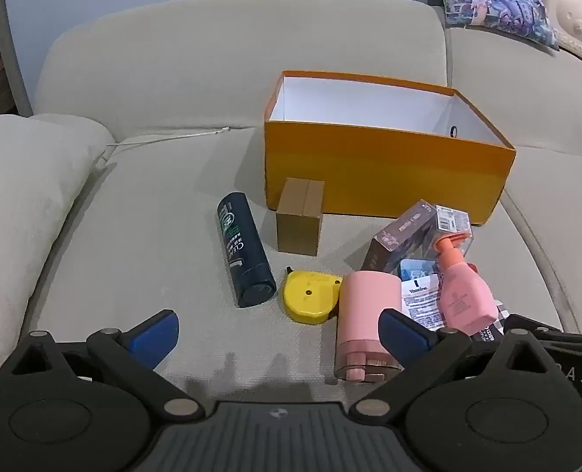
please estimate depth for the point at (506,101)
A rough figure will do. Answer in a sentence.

In this image, the depth of the point at (506,101) is roughly 59 cm.

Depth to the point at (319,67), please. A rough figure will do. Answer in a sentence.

The z-distance from the camera to the point at (319,67) is 57 cm.

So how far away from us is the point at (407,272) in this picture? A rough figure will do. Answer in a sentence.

Measured from the camera, the point at (407,272) is 32 cm away.

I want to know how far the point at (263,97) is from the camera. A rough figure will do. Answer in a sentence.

The camera sees the point at (263,97) at a depth of 59 cm.

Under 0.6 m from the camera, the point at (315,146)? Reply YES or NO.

YES

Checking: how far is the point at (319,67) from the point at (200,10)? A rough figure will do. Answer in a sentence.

The point at (200,10) lies at a distance from the point at (319,67) of about 27 cm.

